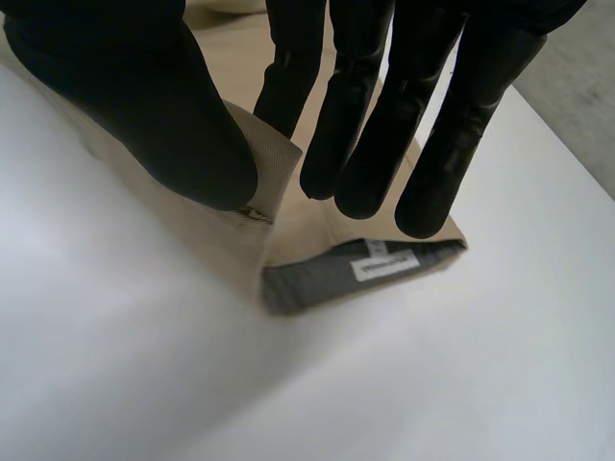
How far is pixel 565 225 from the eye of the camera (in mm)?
503

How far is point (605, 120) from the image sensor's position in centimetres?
60.6

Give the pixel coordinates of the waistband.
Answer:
[264,168]

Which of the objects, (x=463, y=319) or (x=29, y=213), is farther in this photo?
(x=463, y=319)

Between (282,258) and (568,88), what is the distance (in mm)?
636

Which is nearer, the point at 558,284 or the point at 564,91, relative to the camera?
the point at 558,284

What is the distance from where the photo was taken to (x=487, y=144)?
523mm

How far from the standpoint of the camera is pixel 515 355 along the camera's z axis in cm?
33.7

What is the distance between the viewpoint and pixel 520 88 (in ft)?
2.247

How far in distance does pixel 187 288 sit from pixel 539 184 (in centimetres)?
51.2

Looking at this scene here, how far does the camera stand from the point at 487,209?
0.436 m

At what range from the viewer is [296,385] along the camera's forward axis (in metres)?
0.246

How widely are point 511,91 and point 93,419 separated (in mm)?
758

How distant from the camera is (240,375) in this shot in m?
0.235

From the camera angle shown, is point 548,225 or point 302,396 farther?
point 548,225

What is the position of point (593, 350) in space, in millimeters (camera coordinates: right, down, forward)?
(298, 126, 386)

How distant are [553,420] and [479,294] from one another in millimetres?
118

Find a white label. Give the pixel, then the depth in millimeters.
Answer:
[382,267], 311 millimeters

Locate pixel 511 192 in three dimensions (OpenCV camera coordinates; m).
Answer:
(0.267, -0.045, 0.484)
